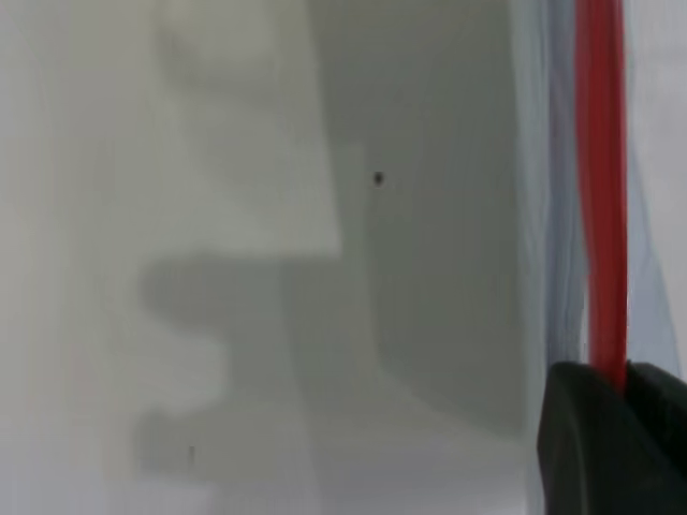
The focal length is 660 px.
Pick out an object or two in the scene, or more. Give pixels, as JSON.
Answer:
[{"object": "red zipper", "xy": [600, 160]}]

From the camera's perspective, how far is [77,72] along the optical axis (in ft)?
0.81

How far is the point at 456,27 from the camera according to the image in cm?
27.3

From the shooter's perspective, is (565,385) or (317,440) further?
(317,440)

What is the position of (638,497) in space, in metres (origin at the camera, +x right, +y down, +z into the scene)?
(0.036, 0.029, 0.084)

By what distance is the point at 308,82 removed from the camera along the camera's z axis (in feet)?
0.86

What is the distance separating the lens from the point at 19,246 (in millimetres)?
247

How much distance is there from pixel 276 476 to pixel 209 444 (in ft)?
0.10

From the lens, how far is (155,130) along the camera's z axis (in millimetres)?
251

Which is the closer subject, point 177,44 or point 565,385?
point 565,385

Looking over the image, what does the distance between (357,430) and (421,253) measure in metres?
0.08

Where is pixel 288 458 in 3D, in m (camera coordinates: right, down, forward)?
(-0.025, 0.076, 0.259)

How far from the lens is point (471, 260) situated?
0.27 metres

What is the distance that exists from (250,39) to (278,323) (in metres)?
0.11

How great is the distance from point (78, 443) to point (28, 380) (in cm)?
3.0

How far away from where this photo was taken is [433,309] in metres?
0.27

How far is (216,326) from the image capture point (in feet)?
0.83

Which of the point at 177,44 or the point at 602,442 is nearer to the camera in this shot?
the point at 602,442
